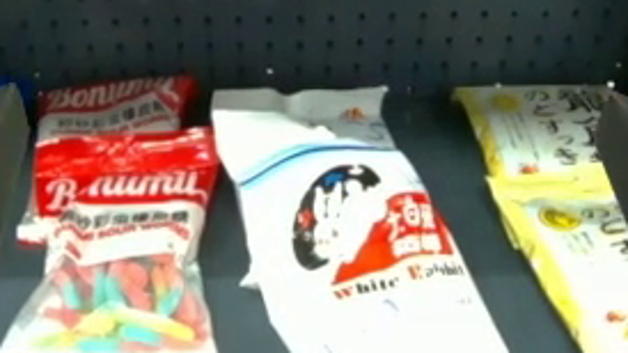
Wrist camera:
what depth is point column 422, row 51 at
Roughly is fine.
638 mm
What is the distance between the camera and the white candy bag at column 365, row 262? Roughly is fine.
469 mm
So which is further, point column 136, row 287 or point column 67, row 21?
point column 67, row 21
Compare point column 484, row 108 with point column 42, row 322: which one is closer to the camera?
point column 42, row 322
I'm trying to tell which is farther from the camera, the red gummy bag at column 113, row 262 or point column 157, row 97.
point column 157, row 97
